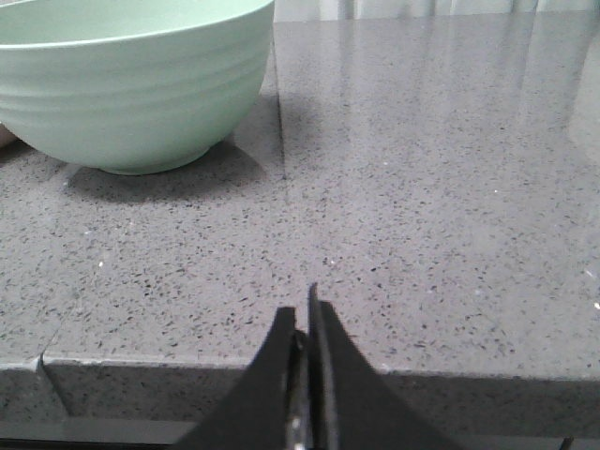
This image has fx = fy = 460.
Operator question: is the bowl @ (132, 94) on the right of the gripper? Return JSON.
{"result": false}
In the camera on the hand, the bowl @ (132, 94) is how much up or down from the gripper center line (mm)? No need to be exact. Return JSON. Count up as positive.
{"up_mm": 46}
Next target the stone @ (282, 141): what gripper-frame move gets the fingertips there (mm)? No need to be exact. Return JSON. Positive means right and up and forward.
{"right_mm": -16, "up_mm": 1, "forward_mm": 243}
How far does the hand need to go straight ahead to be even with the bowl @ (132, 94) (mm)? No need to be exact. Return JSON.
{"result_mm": 139}
